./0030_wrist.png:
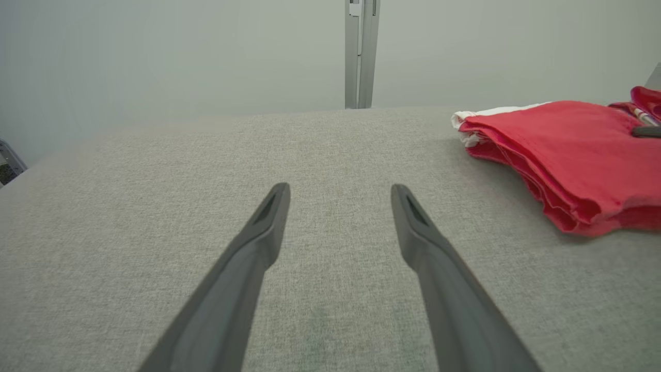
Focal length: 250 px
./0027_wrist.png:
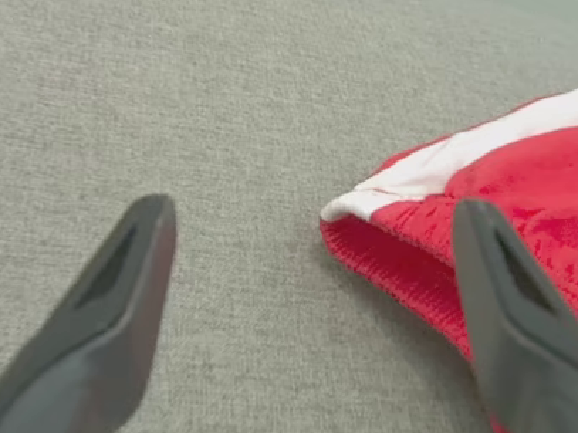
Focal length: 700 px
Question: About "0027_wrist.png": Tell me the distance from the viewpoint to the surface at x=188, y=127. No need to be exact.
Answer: about 24 centimeters

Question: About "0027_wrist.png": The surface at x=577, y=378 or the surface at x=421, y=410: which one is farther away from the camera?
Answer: the surface at x=421, y=410

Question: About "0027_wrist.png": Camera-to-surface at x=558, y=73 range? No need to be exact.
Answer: about 36 centimeters

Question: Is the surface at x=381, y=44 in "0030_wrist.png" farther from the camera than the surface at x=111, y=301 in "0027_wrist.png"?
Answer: yes

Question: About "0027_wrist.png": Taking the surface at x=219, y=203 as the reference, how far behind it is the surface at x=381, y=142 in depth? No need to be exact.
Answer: about 4 centimeters

